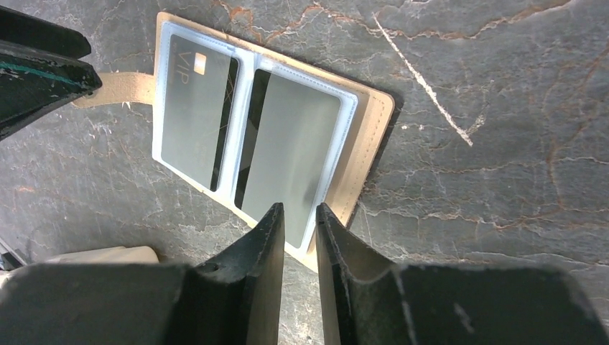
1. which of the surface at (22, 36) and the surface at (564, 159) does the camera see from farther away
surface at (22, 36)
2. whats closer to the camera the surface at (261, 21) or the surface at (284, 320)
surface at (261, 21)
3. Is the separation between the surface at (254, 78) and the camera under 10 in? Return a boolean.
true
